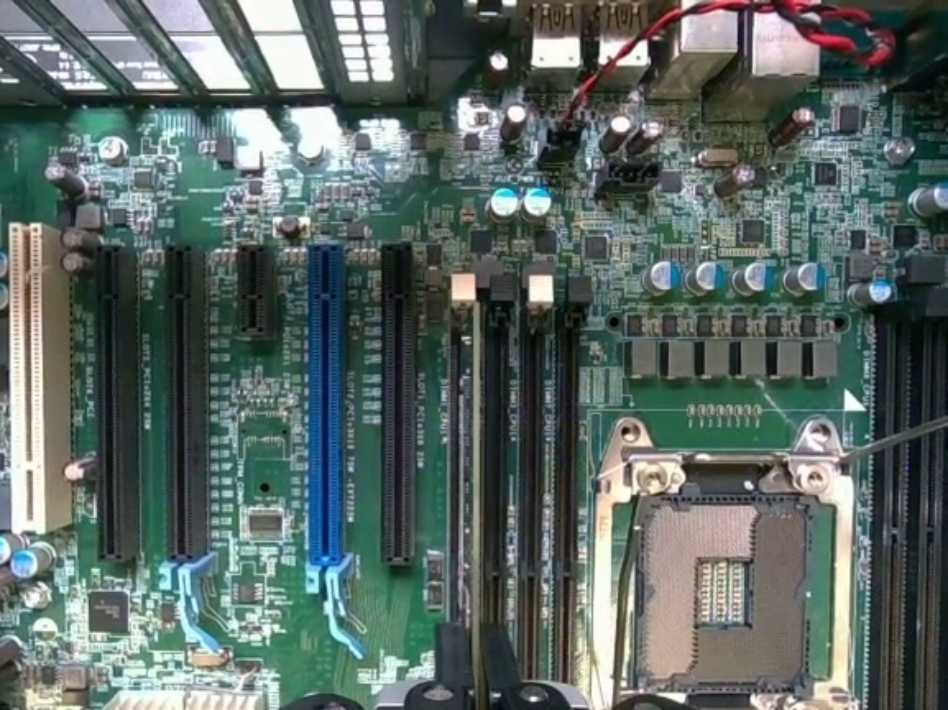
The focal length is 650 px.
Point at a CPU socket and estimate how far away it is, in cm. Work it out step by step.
Pixel: (720, 594)
Edges: (720, 691), (723, 497)
Apparent size = √((723 − 720)² + (691 − 497)²) = 194 px
Actual size ≈ 5.8 cm
Distance = focal length × actual size / apparent size = 650 × 5.8 / 194 = 19.4 cm
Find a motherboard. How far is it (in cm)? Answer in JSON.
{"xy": [275, 212], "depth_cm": 19.0}
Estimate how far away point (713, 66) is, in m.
0.167
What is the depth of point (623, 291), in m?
0.189
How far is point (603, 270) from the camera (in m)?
0.189
